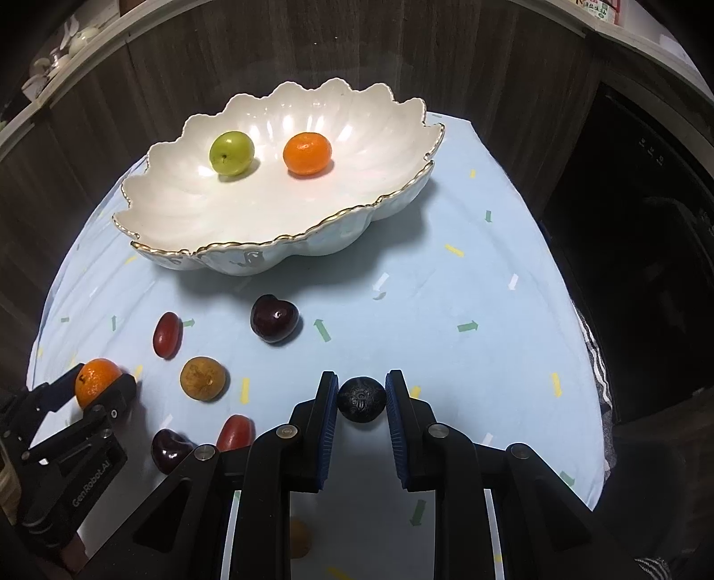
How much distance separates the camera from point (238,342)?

Roughly 6.4 in from the viewpoint.

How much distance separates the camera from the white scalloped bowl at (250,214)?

Roughly 8.4 in from the viewpoint.

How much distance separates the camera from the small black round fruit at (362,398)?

Roughly 4.3 in from the viewpoint.

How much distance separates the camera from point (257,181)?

Roughly 9.3 in from the viewpoint.

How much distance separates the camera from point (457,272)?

Roughly 7.2 in from the viewpoint.

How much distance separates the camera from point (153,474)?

Roughly 4.5 in from the viewpoint.

